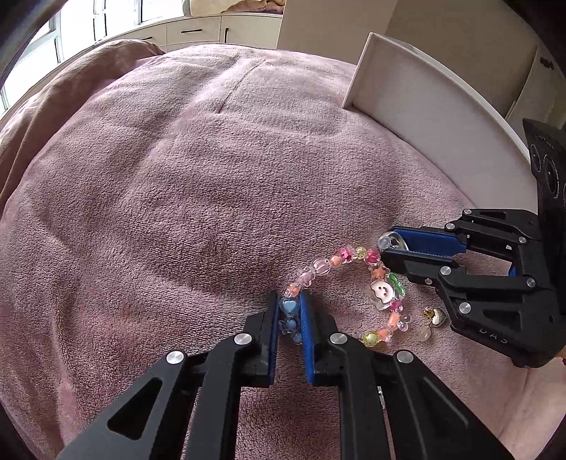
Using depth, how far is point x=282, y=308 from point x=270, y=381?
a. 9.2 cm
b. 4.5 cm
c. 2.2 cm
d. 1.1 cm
b
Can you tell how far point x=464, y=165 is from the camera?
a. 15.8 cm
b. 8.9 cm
a
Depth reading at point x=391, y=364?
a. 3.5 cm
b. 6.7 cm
b
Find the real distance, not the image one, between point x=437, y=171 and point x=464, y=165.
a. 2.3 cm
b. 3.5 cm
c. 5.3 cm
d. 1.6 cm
b
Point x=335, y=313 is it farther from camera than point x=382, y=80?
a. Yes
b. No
b
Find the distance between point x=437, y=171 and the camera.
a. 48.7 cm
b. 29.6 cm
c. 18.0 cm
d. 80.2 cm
c
